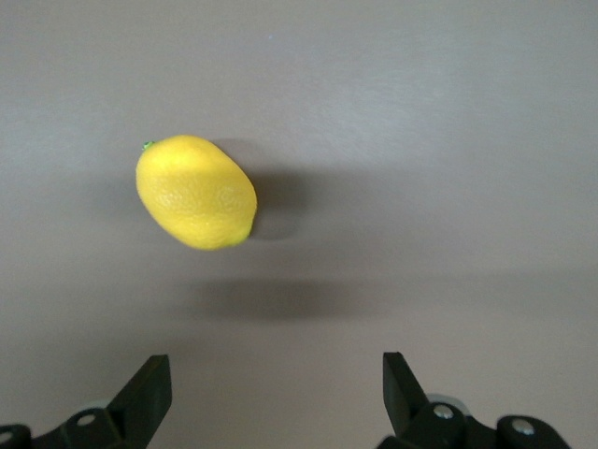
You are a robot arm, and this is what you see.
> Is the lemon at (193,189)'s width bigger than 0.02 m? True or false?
true
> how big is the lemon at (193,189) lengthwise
8.1 cm
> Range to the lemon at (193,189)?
19.5 cm
